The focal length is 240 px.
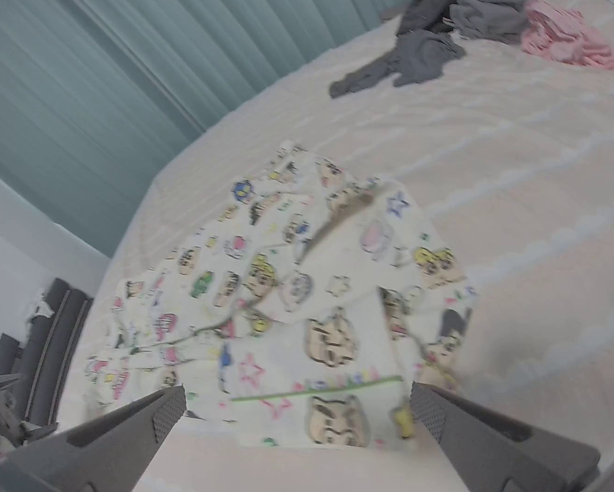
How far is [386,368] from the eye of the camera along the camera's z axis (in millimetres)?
144

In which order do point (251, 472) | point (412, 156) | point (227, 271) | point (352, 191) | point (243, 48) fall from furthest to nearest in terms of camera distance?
point (243, 48), point (227, 271), point (412, 156), point (352, 191), point (251, 472)

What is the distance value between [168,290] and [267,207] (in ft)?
0.722

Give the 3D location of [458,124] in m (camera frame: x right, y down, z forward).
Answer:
(0.195, -0.159, 0.268)

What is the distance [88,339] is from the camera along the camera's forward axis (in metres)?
0.515

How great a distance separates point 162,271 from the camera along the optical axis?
43.0cm

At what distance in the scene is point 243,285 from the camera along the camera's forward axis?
0.253 m

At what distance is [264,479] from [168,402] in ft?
0.486

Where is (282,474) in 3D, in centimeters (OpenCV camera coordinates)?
(-1.7, 17.4, 13.7)

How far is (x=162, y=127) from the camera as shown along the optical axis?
53.14 inches

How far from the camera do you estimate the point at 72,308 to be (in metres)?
1.437

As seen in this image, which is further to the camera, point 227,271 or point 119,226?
point 119,226

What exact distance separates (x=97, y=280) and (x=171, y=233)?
2074mm

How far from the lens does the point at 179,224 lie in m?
0.550

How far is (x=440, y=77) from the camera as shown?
0.362 meters

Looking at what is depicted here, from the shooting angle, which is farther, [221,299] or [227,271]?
[227,271]

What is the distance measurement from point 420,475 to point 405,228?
0.194m

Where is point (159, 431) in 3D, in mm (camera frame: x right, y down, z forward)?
(-51, 63, 60)

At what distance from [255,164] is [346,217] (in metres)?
0.327

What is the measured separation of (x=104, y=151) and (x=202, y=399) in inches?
77.03

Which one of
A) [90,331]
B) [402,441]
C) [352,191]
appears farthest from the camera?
[90,331]

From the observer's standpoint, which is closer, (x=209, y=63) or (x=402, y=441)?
(x=402, y=441)

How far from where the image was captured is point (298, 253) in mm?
263
